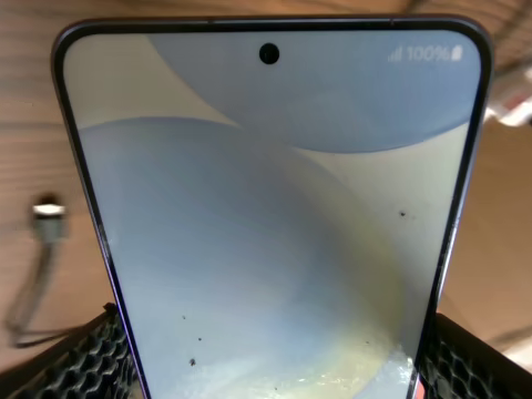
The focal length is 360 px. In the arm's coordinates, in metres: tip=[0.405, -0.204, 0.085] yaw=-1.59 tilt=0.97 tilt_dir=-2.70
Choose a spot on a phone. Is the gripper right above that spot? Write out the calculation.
Phone: pixel (275, 133)
Spot straight below the gripper: (278, 327)
Error right in the image ≈ 0.019 m
Error up in the image ≈ 0.042 m
Image right, in the arm's axes = (cos(yaw), sin(yaw)) = (cos(-1.59), sin(-1.59)) = (-0.019, -1.000)
Image up, in the arm's axes = (-sin(yaw), cos(yaw)) = (1.000, -0.019)
Move = error right × image right + error up × image up = 0.019 × (-0.019, -1.000) + 0.042 × (1.000, -0.019) = (0.042, -0.020) m
New position = tip + move = (0.405, -0.204) + (0.042, -0.020) = (0.447, -0.224) m
Length of the move = √(0.042² + (-0.020)²) = 0.047 m
Lined up (within 0.02 m)? 0.047 ≥ 0.02, so no
